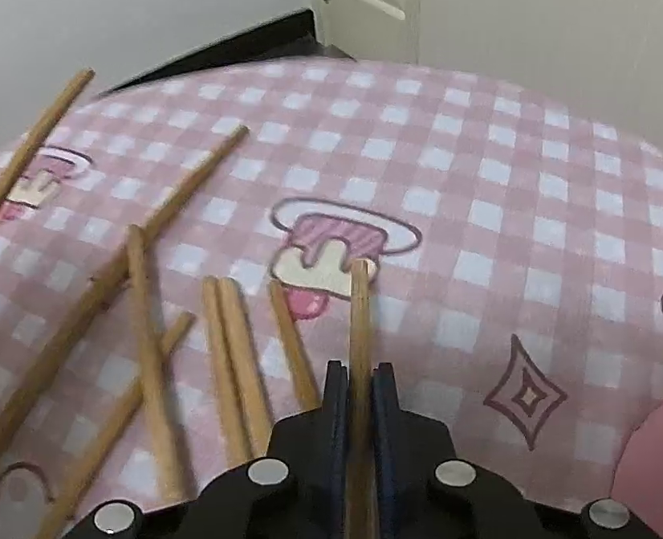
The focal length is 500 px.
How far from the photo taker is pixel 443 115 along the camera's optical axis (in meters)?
0.206

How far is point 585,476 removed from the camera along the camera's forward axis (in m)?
0.115

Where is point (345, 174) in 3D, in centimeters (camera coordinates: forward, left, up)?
(18.8, -0.5, 3.6)

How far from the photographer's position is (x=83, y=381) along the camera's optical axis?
0.144 metres

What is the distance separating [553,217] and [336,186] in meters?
0.082

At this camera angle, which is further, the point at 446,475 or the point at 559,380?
the point at 559,380

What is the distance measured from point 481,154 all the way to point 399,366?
3.85 inches

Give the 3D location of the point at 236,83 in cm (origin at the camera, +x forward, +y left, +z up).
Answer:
(23.6, 4.9, 9.3)

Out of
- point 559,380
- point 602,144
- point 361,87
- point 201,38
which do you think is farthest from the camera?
point 201,38

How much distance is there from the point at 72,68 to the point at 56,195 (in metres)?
1.324

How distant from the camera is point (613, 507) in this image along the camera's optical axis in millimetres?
64

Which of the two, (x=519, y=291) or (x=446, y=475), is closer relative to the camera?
(x=446, y=475)

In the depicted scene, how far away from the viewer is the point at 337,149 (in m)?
0.197

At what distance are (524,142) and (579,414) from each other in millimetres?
117

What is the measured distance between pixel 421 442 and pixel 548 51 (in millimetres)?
349

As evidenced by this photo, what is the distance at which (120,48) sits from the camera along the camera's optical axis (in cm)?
126.9

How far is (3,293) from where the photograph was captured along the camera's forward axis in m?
0.168

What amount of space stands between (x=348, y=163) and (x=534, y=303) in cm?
8.9

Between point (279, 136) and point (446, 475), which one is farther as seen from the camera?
point (279, 136)

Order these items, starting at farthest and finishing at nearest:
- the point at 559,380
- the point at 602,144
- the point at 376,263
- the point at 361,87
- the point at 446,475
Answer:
the point at 361,87 > the point at 602,144 > the point at 376,263 > the point at 559,380 > the point at 446,475

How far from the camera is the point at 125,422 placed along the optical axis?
13.5cm

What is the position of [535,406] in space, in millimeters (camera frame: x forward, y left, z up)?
(128, -57, -39)

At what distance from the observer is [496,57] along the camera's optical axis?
1.261 feet
